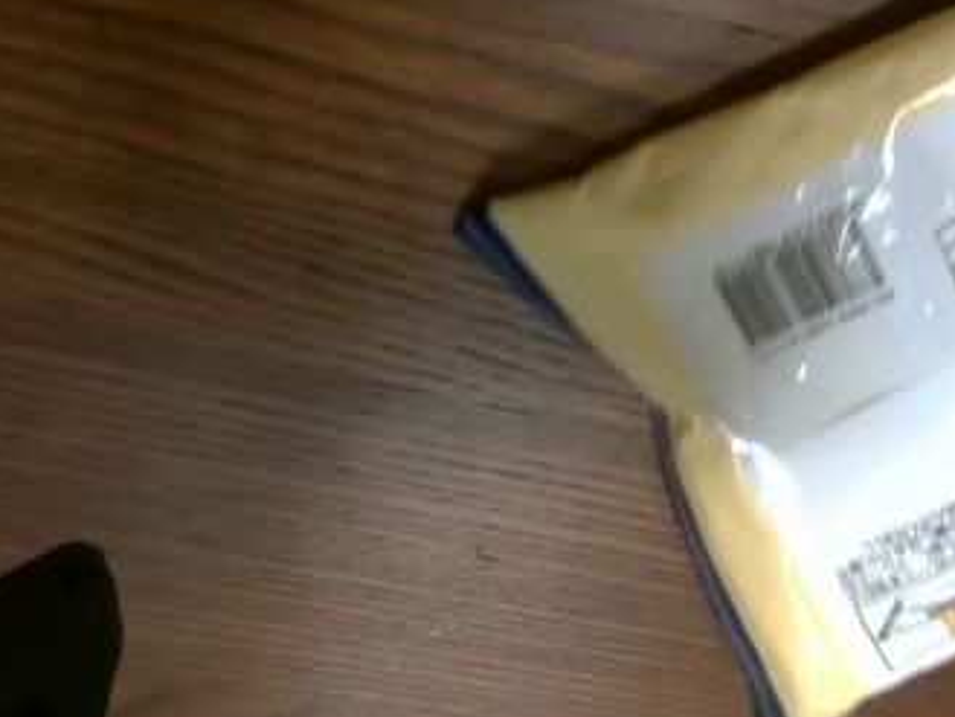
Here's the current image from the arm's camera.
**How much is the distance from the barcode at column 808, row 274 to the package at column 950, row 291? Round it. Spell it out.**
Three centimetres.

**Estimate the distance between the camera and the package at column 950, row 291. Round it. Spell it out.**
Seventeen centimetres.

